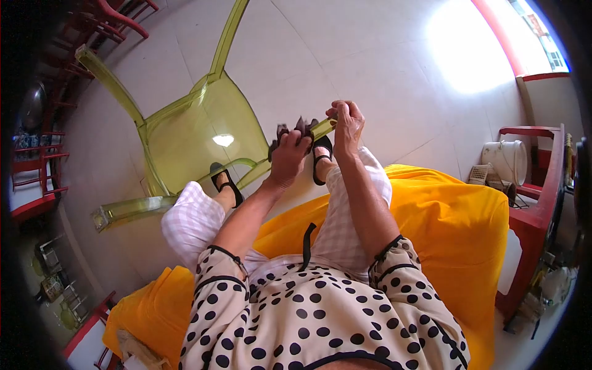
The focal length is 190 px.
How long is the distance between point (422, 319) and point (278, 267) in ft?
0.99

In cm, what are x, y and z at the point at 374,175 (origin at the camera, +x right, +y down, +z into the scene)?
(15.5, -2.5, 38.1)

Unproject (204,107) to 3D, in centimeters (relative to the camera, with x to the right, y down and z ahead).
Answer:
(-47.9, -39.3, 78.3)

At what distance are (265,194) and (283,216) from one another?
310 millimetres

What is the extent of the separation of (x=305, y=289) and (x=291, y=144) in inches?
11.85

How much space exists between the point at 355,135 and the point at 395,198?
0.694 feet

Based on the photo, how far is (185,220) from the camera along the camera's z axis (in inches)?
14.60

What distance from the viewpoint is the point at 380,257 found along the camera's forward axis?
1.024 ft

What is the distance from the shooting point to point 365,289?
243 millimetres

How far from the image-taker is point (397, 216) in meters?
0.42

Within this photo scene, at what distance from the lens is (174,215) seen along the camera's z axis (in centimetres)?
36.5

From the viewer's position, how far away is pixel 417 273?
0.784ft

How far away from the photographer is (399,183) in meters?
0.47

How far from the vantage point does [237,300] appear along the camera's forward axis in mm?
212

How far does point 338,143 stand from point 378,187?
0.406ft

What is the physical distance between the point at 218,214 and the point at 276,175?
237 millimetres

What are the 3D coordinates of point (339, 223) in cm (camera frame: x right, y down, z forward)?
(8.4, 8.2, 41.2)

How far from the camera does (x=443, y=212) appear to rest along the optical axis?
0.38 m
